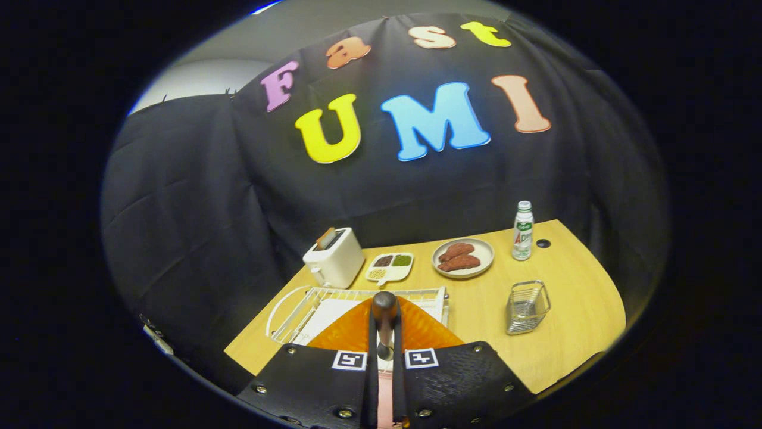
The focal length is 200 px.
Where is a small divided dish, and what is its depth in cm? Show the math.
Location: (390, 267)
Edges: (366, 271), (411, 266)
Size in pixels = √((411 − 366)² + (271 − 266)²) = 45 px
Real size ≈ 16.2 cm
Distance from the camera = focal length × real size / size in pixels = 200 × 16.2 / 45 = 72.0 cm
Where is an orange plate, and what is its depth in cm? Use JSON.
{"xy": [350, 331], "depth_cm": 9.0}
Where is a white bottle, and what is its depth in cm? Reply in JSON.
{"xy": [522, 230], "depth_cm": 45.4}
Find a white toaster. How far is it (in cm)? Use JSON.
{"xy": [334, 259], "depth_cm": 59.3}
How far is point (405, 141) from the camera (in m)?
0.682
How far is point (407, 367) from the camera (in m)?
0.056
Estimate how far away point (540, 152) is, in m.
0.542
